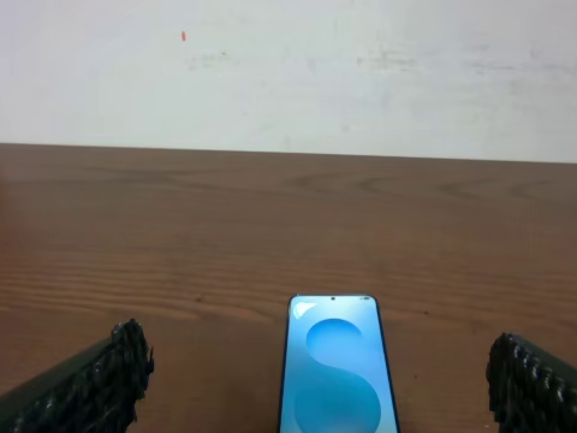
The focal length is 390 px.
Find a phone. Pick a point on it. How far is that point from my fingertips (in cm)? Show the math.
Where the fingertips would meet: pixel (315, 355), depth ~ 9.5 cm
Phone: pixel (335, 401), depth ~ 25.9 cm
Forward = object depth - fingertip depth = 25.9 - 9.5 = 16.4 cm
Right of the fingertips ~ 1.2 cm
Down from the fingertips ~ 8.9 cm
Distance = sqrt(forward**2 + right**2 + down**2) = sqrt(16.4**2 + 1.2**2 + 8.9**2) = 18.7 cm
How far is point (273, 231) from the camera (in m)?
0.440
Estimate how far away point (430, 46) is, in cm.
54.1
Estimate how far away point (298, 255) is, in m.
0.404
